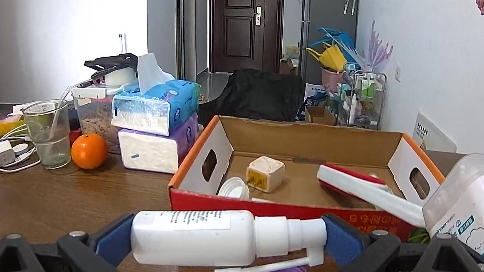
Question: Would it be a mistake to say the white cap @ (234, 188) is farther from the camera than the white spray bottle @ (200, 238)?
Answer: no

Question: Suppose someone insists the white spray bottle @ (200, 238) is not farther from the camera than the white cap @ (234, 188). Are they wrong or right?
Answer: right

